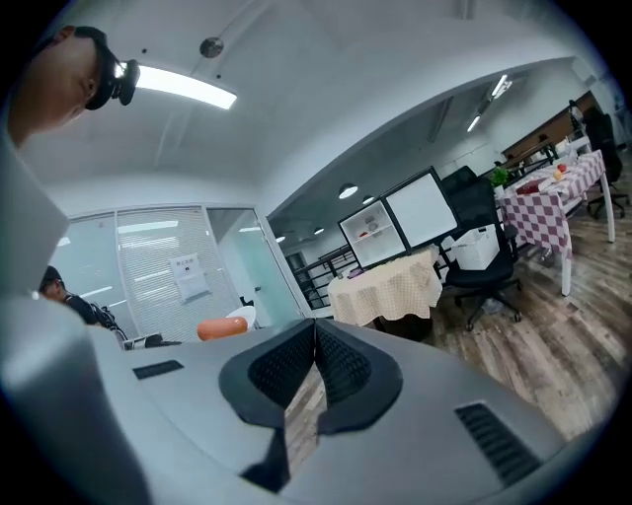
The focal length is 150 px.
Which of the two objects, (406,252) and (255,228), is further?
(255,228)

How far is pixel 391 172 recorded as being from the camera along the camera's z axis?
3.271m

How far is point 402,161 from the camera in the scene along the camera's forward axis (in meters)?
3.050

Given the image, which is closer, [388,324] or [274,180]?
[388,324]

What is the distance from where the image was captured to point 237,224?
231.6cm

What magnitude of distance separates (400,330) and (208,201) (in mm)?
2806

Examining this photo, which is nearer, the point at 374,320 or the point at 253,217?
the point at 374,320

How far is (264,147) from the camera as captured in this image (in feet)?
7.805

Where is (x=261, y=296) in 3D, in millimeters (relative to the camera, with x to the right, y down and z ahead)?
(-1047, 858, 2621)

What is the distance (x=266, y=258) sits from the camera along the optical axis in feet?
7.910

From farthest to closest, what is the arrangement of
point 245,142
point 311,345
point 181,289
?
point 245,142 → point 181,289 → point 311,345

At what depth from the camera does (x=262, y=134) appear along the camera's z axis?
7.643 feet

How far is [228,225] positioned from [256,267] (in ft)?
2.843

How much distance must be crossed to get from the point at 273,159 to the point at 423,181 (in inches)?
95.23

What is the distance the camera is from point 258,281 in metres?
2.578

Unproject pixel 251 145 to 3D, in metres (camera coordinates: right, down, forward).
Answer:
(-1.299, -2.066, 2.443)

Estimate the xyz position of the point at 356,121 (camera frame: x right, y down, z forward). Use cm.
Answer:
(51.3, -167.4, 155.4)

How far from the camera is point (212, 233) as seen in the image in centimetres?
167.2

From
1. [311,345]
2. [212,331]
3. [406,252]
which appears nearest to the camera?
[311,345]

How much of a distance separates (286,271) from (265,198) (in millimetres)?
1356

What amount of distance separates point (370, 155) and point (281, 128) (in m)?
2.065

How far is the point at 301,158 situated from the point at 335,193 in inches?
84.43

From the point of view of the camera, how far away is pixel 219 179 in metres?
2.058
